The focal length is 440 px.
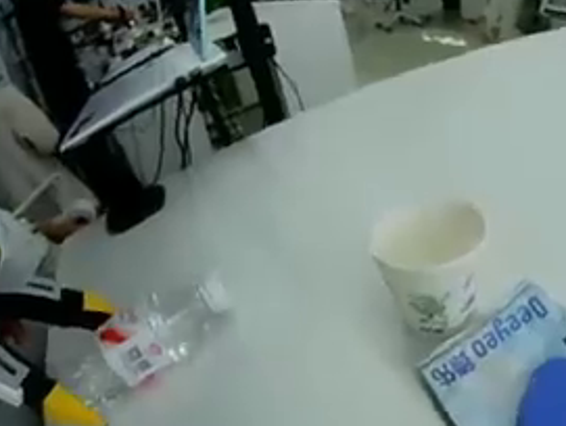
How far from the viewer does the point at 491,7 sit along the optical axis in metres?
3.238

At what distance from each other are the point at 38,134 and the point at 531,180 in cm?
181.2

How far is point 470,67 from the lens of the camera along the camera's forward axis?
69.0 cm

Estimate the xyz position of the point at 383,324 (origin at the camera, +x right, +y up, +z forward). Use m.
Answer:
(0.073, -0.082, 0.311)

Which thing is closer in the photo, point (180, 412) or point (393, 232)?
point (393, 232)

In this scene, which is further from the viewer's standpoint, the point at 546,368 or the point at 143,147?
the point at 143,147

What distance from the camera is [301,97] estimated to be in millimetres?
2167

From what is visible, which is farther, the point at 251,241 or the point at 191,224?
the point at 191,224

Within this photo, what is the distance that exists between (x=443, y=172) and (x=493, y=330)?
234 millimetres

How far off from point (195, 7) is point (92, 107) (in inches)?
9.98

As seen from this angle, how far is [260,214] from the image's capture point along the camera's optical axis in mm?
500

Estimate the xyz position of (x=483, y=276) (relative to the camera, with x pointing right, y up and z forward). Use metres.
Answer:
(0.153, -0.048, 0.312)

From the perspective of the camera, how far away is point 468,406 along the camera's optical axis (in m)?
0.223

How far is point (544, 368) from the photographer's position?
0.217 metres

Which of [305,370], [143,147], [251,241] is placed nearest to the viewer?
[305,370]

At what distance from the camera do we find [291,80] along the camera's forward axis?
211.0 centimetres

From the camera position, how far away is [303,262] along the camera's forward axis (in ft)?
1.319

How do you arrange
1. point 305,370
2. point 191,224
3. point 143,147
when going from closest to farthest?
point 305,370 < point 191,224 < point 143,147

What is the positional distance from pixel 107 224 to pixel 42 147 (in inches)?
53.15

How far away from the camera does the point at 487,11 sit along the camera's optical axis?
3.348m

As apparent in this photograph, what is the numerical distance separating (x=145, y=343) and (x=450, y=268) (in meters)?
0.233

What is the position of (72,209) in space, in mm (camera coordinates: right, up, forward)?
(-587, 23, 1119)

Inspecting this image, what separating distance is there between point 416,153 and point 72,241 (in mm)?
524
